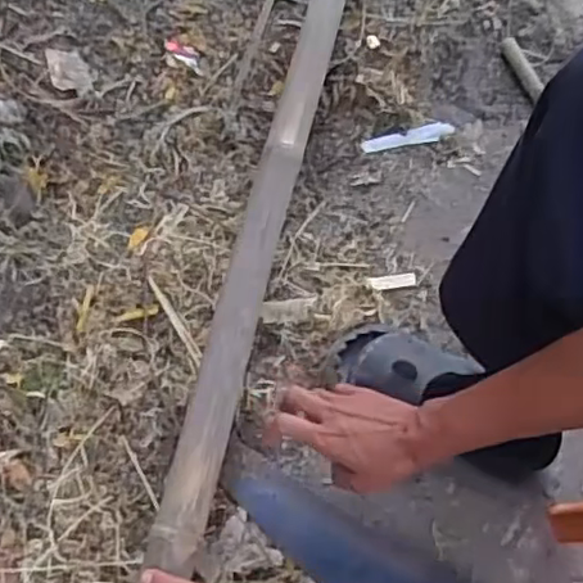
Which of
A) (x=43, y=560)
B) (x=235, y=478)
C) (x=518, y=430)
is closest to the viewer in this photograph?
(x=518, y=430)

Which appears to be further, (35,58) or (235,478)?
(35,58)

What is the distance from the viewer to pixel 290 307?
38.40 inches

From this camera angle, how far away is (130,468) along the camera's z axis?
86.0 cm

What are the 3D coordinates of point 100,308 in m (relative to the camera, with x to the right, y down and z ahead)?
(-0.227, 0.020, 0.902)

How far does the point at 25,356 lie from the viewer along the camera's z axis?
2.815 ft

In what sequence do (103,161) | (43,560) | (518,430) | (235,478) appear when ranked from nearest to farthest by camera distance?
(518,430)
(43,560)
(235,478)
(103,161)

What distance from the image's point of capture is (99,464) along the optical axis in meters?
0.851

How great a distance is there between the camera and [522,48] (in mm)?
1194

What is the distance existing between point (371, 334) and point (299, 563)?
0.944 ft

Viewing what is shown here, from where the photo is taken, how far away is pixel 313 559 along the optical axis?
85.9cm

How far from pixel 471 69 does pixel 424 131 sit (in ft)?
0.490

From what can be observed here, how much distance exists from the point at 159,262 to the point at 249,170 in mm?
199

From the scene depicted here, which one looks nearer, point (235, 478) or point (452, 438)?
point (452, 438)

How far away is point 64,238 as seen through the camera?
3.072 feet

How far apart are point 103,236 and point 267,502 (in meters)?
0.385

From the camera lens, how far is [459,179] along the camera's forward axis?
1117 millimetres

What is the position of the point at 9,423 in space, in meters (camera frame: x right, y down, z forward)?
(-0.307, 0.143, 0.834)

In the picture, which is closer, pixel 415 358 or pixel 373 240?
pixel 415 358

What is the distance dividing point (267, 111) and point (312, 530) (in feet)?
1.938

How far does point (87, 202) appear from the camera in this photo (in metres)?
0.969

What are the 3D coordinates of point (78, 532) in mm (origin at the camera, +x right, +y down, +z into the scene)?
(-229, 259, 826)

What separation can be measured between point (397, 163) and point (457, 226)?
134mm
